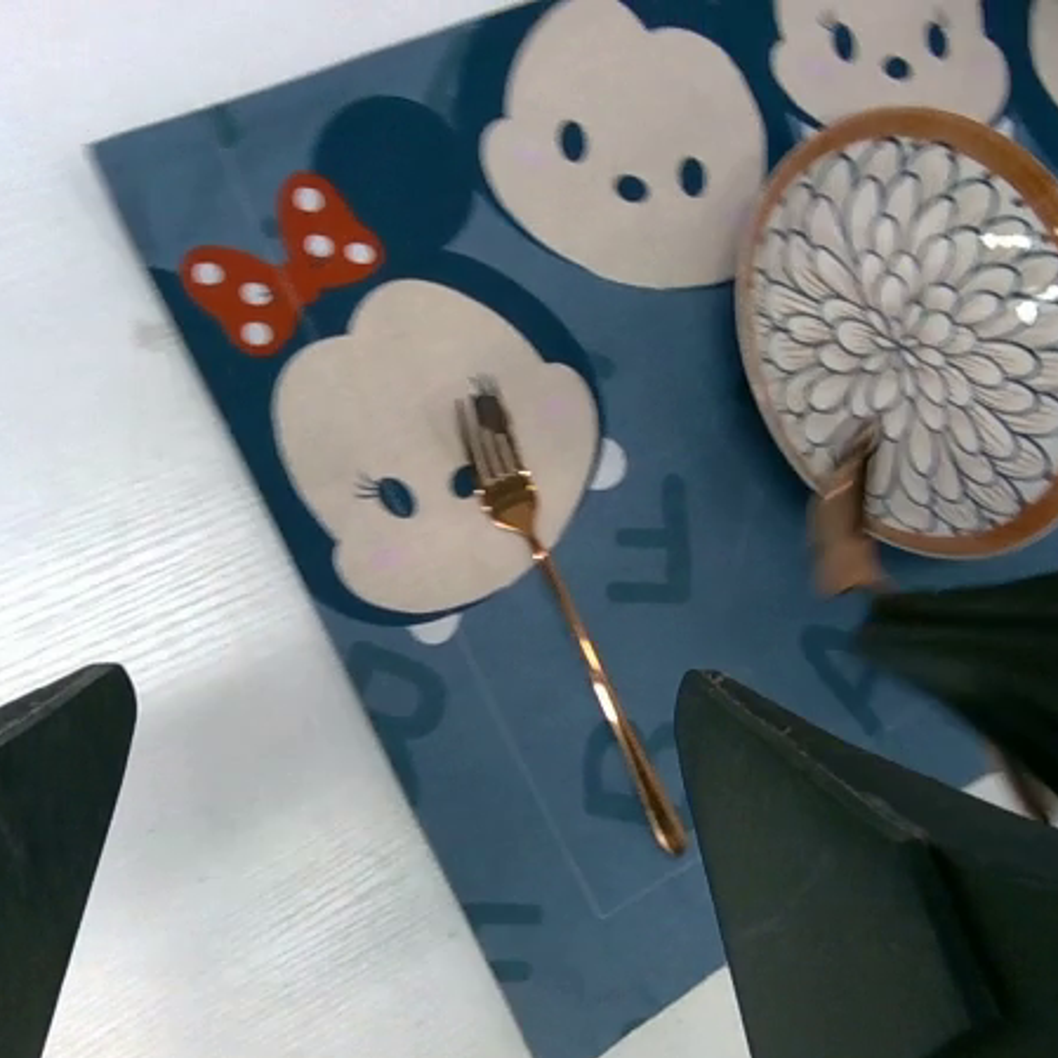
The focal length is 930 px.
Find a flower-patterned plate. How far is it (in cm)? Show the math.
Position in the image: (927, 293)
Edges: (830, 128), (1034, 537)
Size in pixels = √((1034 - 830)² + (537 - 128)²) = 457 px
Physical size ≈ 20.2 cm
Distance = focal length · physical size / size in pixels = 930 · 20.2 / 457 = 41.1 cm
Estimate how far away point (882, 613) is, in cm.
25.3
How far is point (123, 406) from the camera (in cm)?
35.1
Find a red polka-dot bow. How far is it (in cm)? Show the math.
Position in the image: (255, 295)
Edges: (215, 316), (346, 208)
Size in pixels = √((346 - 215)² + (316 - 208)²) = 170 px
Physical size ≈ 7.2 cm
Distance = focal length · physical size / size in pixels = 930 · 7.2 / 170 = 39.4 cm
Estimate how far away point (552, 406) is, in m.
0.39
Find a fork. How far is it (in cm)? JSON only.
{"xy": [503, 481], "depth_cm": 38.4}
